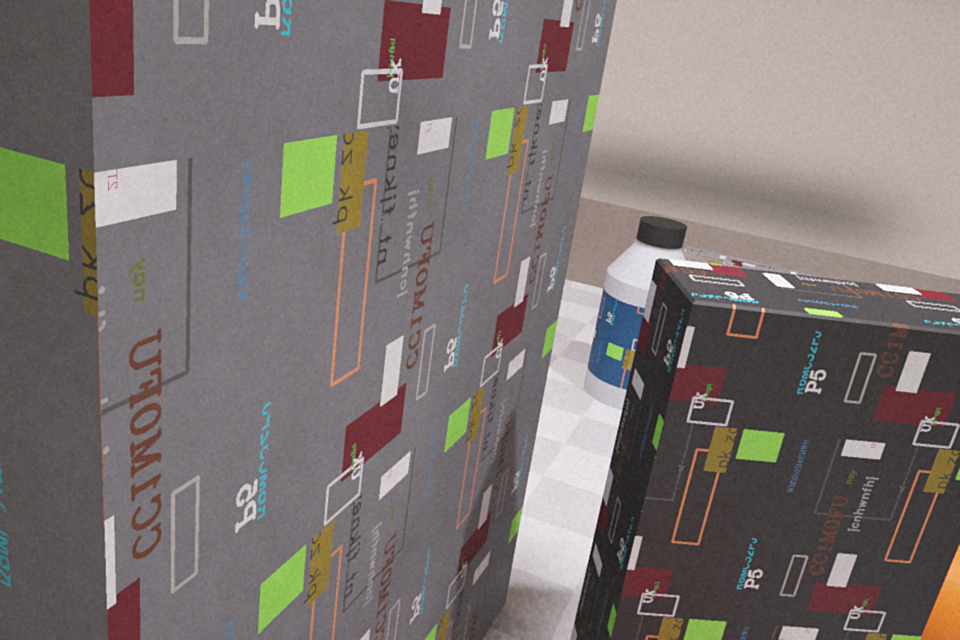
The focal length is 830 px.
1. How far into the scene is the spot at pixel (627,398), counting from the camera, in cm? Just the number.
25.1
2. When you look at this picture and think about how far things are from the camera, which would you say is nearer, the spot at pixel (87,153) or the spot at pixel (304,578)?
spot at pixel (87,153)
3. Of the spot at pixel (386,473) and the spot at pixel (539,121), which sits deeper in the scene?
spot at pixel (539,121)
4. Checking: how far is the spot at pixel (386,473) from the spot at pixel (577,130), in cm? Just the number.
13.1
